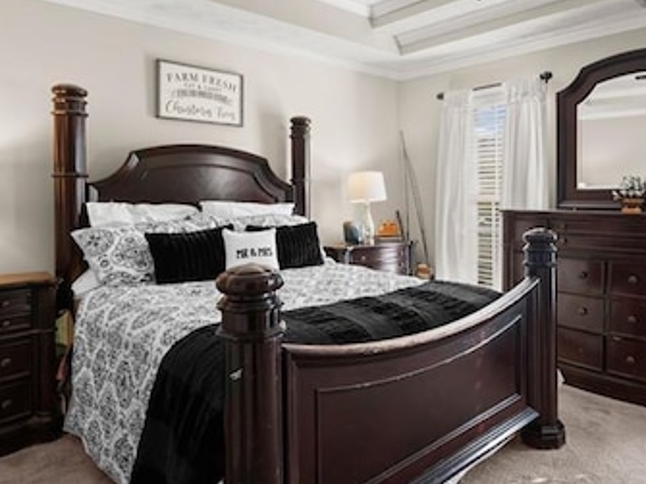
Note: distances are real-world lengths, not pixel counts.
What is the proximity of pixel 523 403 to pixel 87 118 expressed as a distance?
10.1ft

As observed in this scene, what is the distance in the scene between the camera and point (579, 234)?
320cm

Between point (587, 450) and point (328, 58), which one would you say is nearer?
point (587, 450)

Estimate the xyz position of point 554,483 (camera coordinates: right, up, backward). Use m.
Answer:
(1.02, -1.06, -2.25)

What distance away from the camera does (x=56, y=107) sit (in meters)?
3.36

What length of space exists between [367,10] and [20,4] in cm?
229

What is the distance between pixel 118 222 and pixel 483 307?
219 centimetres

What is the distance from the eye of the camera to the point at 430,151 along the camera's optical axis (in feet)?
16.1

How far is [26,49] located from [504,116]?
329 cm

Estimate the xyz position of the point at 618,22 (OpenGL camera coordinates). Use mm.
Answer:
(2057, 1539, -3307)

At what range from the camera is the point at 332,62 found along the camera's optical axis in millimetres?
4693

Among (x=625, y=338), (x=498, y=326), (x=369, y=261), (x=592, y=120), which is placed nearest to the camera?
(x=498, y=326)

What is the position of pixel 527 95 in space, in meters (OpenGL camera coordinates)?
(1.63, 1.17, -3.93)

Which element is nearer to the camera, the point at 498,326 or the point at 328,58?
the point at 498,326

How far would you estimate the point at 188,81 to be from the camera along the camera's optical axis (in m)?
3.98

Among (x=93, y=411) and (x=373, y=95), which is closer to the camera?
(x=93, y=411)

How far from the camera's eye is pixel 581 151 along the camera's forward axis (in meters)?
3.63

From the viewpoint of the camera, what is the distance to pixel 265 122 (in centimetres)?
437

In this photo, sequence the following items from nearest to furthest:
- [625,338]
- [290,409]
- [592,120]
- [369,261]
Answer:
[290,409]
[625,338]
[592,120]
[369,261]

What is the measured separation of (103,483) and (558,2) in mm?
3756

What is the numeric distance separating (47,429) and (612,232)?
10.8 ft

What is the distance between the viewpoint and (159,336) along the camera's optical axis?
221 cm

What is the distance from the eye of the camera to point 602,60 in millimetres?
3408
